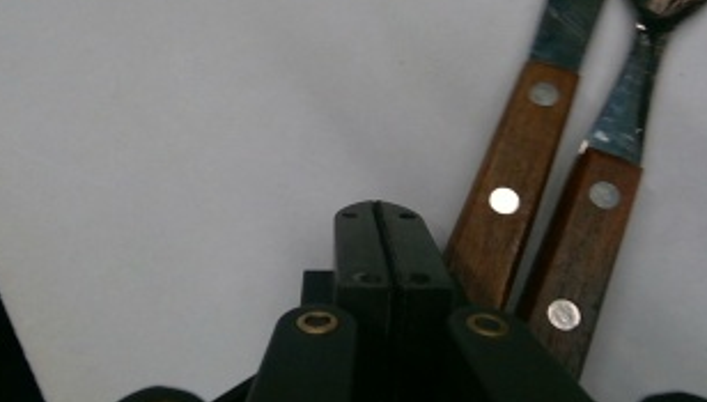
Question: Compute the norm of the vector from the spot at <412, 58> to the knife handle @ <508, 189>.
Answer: 4.3 cm

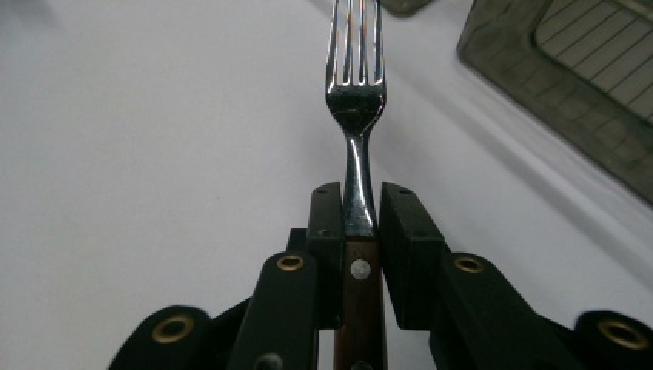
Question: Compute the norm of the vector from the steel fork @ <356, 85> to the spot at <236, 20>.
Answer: 14.0 cm

